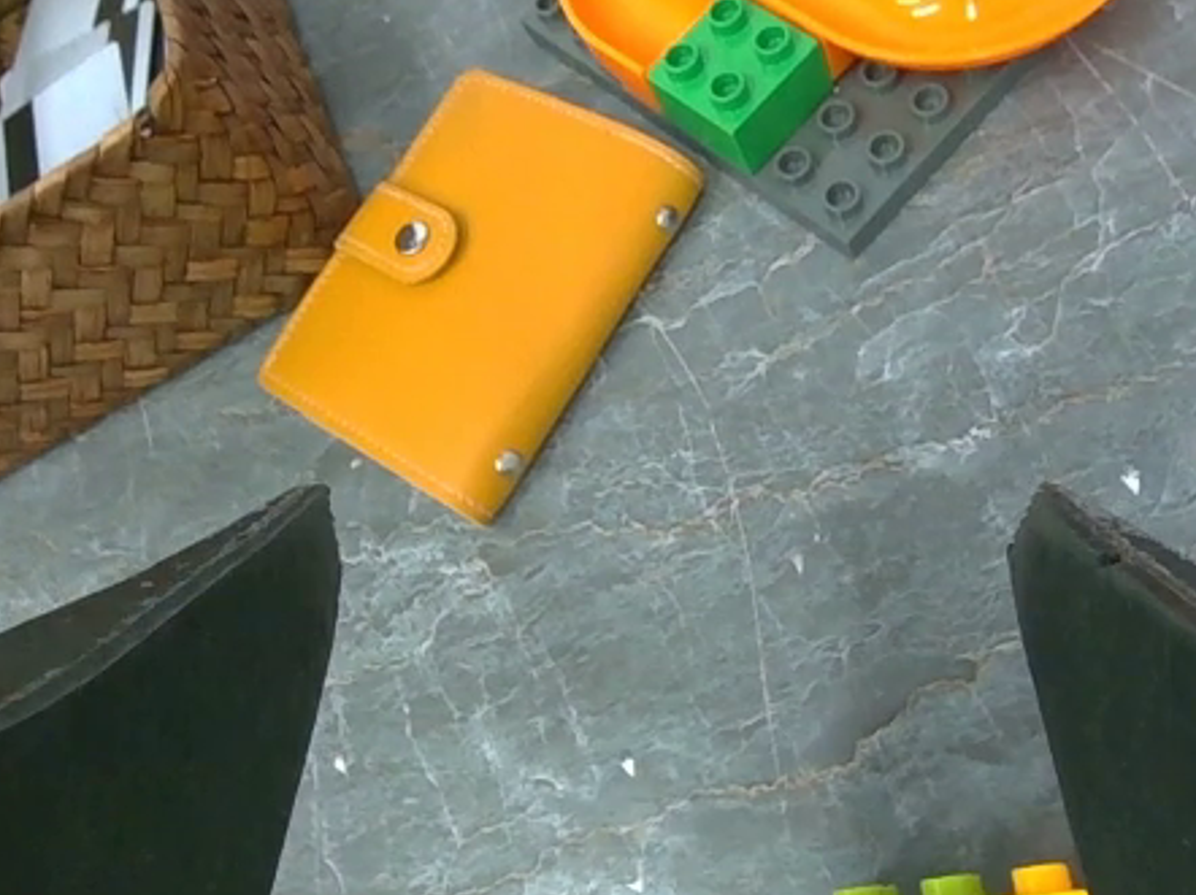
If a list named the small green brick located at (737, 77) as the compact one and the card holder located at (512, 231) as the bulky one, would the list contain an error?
no
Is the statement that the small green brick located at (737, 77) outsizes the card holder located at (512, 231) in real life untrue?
yes
